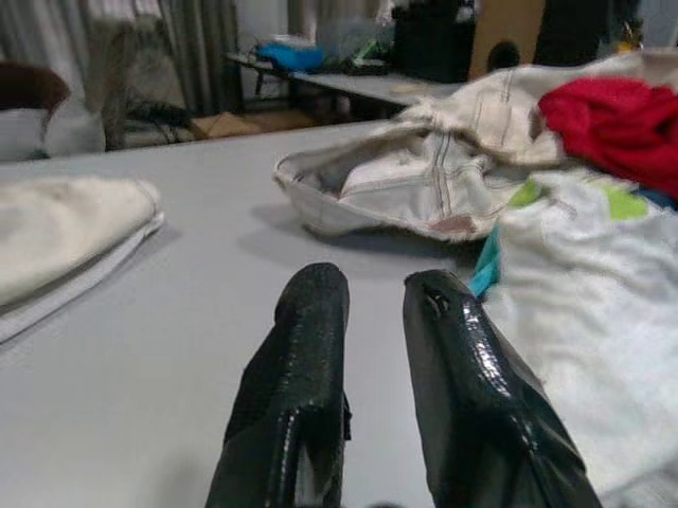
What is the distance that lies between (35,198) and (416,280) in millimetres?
406

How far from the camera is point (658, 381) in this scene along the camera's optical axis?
0.232m

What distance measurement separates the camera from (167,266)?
0.374 meters

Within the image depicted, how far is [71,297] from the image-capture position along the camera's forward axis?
32.7 cm

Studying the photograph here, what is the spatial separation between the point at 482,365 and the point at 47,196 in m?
0.430

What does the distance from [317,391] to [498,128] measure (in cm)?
49.5

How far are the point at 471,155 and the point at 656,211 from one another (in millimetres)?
188

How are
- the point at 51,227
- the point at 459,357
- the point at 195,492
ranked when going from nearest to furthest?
the point at 459,357
the point at 195,492
the point at 51,227

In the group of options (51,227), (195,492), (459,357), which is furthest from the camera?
(51,227)

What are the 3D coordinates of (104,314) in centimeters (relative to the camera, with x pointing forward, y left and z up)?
(30.9, 17.1, -4.1)

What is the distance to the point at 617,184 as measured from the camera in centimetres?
37.7

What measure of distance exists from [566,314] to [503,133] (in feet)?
0.926

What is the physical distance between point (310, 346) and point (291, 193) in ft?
1.164

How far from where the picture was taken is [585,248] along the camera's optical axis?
0.304 metres

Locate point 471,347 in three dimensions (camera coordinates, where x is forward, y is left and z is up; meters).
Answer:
(0.067, -0.020, -0.014)

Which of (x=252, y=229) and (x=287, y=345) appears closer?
(x=287, y=345)

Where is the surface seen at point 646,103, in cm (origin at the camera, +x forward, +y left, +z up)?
(42.4, -30.3, 15.5)

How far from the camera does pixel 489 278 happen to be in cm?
30.1

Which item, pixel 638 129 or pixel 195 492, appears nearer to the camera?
pixel 195 492

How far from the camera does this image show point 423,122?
0.464 m

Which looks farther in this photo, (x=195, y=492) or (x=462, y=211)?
(x=462, y=211)

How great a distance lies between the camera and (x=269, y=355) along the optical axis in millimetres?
68

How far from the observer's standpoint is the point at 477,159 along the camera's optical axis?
1.499 ft
